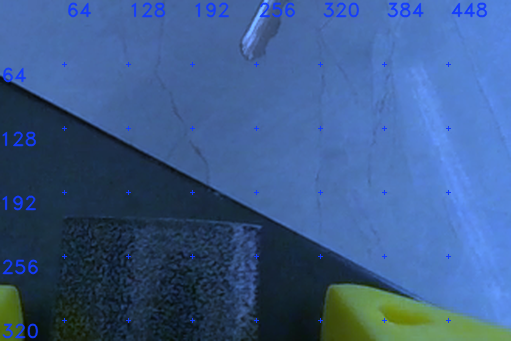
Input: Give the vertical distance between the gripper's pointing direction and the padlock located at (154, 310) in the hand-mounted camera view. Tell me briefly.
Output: Roughly 0.2 inches up.
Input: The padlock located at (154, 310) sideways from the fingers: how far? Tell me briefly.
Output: Around 0.1 inches to the left.
